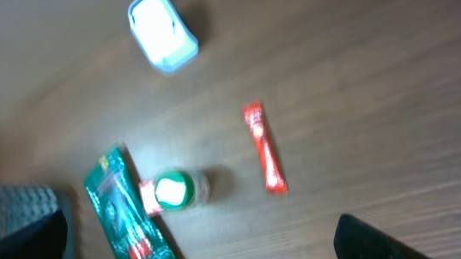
Am I to the right of the green-lidded jar at [181, 191], meaning I should slide left? Yes or no?
yes
For alignment with the red sachet at [253, 114], would you move the gripper left or right? Tell me briefly.
Right, judging by the image.
Give me the depth of the red sachet at [253, 114]. Tell me briefly.
The red sachet at [253, 114] sits about 18.8 inches away.
What forward distance along the gripper's axis separates the fingertips from the green-lidded jar at [181, 191]? Tell me briefly.
Roughly 11.0 inches.
